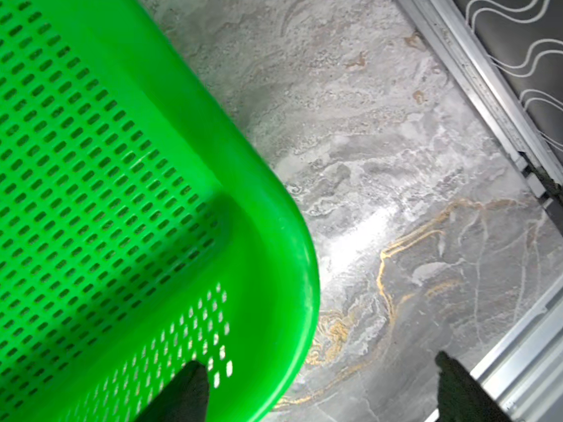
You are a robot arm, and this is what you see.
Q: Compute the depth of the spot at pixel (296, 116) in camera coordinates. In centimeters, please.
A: 21.2 cm
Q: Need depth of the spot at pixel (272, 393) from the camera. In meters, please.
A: 0.141 m
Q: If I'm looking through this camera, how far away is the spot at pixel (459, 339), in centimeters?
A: 25.7 cm
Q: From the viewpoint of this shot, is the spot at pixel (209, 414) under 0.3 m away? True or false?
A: true
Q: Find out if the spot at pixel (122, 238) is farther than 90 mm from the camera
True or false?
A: true
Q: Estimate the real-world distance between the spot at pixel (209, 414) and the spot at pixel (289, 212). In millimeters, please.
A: 93 mm
